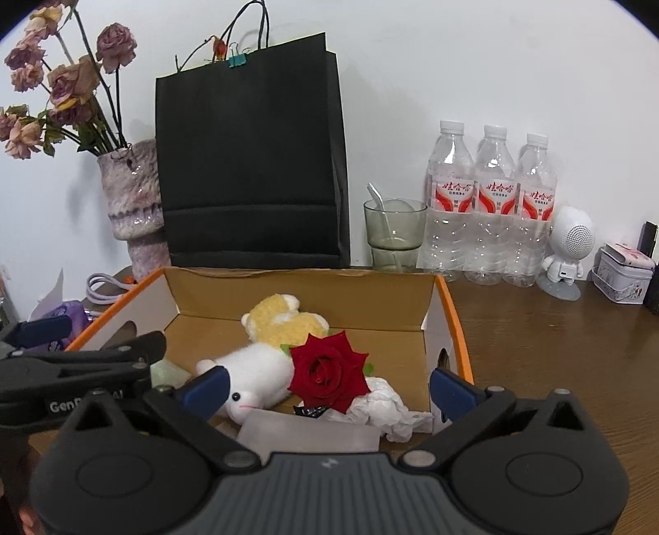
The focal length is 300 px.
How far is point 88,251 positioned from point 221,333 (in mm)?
605

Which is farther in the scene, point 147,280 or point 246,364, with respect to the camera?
point 147,280

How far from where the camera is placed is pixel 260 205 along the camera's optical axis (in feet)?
1.18

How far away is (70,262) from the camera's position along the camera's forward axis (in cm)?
66.2

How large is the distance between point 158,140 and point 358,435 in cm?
42.4

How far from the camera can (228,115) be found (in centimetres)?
31.3

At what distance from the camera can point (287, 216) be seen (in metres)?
0.36

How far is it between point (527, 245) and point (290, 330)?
35.7 centimetres

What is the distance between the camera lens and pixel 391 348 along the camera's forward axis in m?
0.31

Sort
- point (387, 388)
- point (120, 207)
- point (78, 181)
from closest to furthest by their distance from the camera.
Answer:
point (387, 388) → point (120, 207) → point (78, 181)

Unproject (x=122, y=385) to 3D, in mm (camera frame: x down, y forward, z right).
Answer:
(40, 110, -93)

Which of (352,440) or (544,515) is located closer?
(544,515)

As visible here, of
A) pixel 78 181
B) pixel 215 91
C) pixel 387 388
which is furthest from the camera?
pixel 78 181

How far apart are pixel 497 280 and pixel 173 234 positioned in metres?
0.49

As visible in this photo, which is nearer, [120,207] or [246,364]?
[246,364]

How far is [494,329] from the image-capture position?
0.33 m

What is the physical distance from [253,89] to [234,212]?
0.16 metres

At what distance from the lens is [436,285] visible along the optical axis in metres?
0.28

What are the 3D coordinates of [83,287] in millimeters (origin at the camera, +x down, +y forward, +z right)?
(-30, 698, -735)

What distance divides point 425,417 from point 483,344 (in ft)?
0.47

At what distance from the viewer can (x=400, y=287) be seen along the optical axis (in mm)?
304

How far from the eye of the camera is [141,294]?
0.31 m

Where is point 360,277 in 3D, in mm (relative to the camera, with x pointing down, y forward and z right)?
(-20, 304, 30)
